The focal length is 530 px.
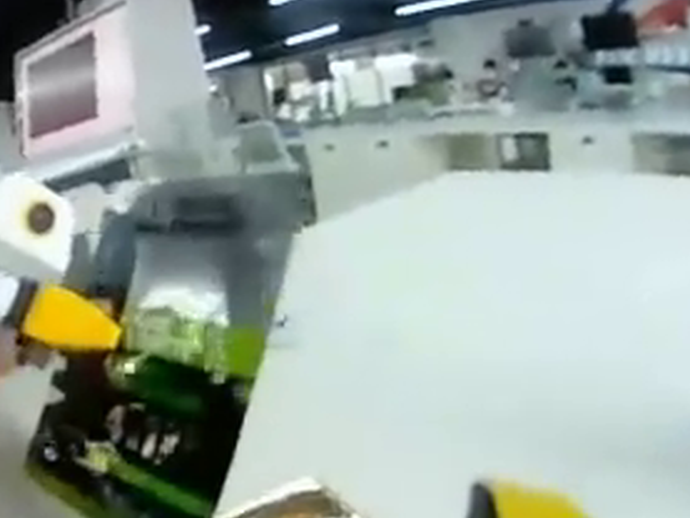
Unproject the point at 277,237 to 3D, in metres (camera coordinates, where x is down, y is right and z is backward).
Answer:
(-0.008, -0.025, -0.192)

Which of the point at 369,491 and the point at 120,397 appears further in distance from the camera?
the point at 369,491

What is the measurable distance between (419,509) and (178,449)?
128 millimetres

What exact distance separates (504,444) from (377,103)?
4834mm

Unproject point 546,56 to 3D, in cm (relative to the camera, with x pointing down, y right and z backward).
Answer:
(-173.2, 193.6, -421.1)

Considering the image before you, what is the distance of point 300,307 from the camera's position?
515 millimetres

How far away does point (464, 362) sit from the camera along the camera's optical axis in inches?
14.66

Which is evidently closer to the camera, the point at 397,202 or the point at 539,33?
the point at 397,202

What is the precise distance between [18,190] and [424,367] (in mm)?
301

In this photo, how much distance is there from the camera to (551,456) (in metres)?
0.259

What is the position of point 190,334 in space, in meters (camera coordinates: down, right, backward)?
(0.029, -0.059, -0.193)

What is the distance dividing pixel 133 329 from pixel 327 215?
300.6cm

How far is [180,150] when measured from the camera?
412.0 cm

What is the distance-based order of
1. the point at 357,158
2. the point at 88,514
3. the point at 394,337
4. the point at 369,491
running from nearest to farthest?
the point at 88,514, the point at 369,491, the point at 394,337, the point at 357,158

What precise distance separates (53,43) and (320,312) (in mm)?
699

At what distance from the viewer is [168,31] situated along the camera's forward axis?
13.589 ft

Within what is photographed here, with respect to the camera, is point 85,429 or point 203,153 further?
point 203,153

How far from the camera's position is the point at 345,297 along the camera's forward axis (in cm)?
52.7

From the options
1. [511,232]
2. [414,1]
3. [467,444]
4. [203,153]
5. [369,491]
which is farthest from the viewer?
[414,1]

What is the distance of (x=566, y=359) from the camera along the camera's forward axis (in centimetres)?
35.3

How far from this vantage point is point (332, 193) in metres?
3.125

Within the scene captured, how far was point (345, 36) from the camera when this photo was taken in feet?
15.851

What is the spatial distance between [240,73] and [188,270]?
17.450ft
